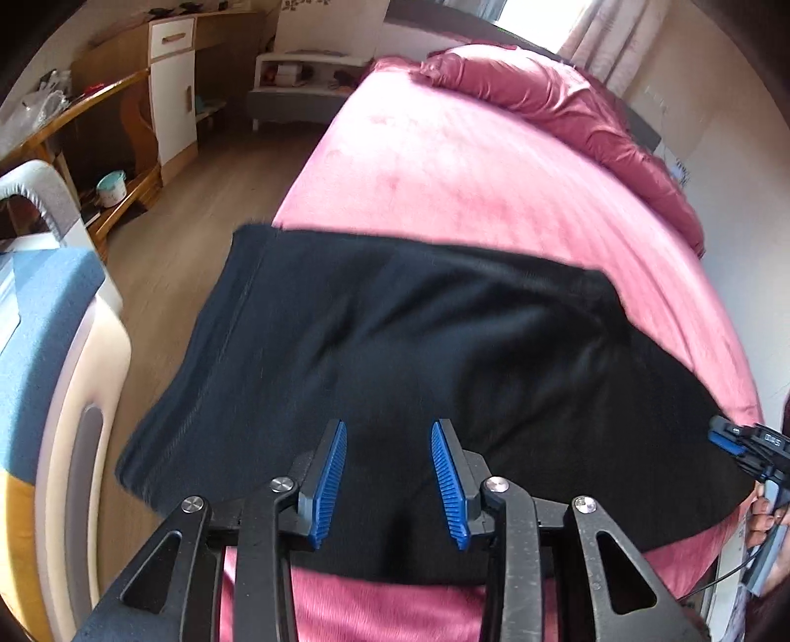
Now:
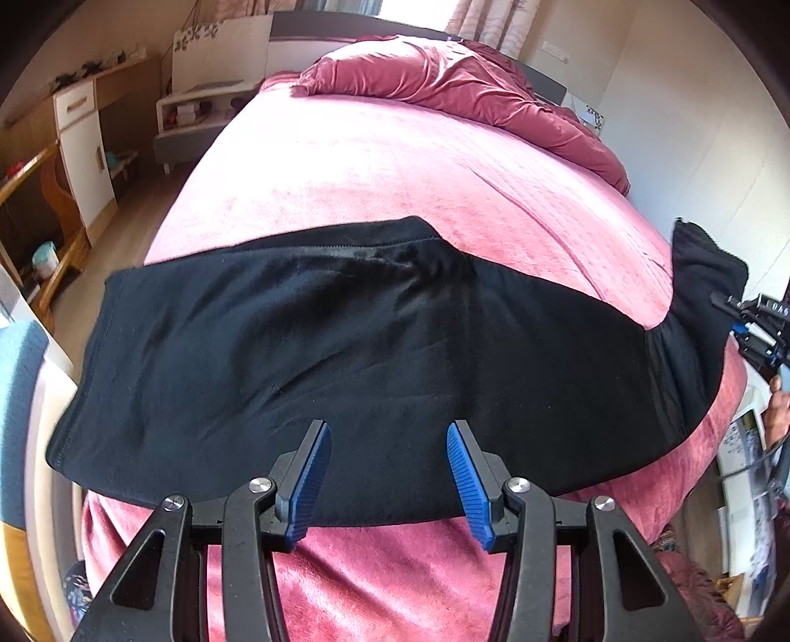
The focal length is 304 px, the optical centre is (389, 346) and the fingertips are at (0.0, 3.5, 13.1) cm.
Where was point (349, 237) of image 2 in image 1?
[554, 276]
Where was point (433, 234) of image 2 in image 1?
[613, 293]
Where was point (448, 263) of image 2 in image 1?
[621, 325]
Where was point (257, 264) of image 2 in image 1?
[475, 279]
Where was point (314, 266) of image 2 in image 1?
[533, 301]
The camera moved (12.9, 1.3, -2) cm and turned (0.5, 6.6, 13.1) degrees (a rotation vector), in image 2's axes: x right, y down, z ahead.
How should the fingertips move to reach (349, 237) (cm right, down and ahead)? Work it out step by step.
Same point in image 1: (554, 276)
Lens distortion: too large to triangulate
Depth ≈ 26.0 cm
Right of the camera ≈ -3.6 cm
Down from the camera ≈ -9.8 cm
Offset = (right, down, depth) - fingertips = (-3.6, -9.8, 26.0) - (0.0, 3.5, 13.1) = (-3.6, -13.3, 12.9) cm
Between the fingers? no
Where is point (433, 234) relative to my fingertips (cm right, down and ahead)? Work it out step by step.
Same point in image 1: (613, 293)
Lens distortion: too large to triangulate
Depth ≈ 26.8 cm
Right of the camera ≈ 4.1 cm
Down from the camera ≈ -10.4 cm
Offset = (right, down, depth) - fingertips = (4.1, -10.4, 26.8) - (0.0, 3.5, 13.1) = (4.1, -13.9, 13.7) cm
Between the fingers? no
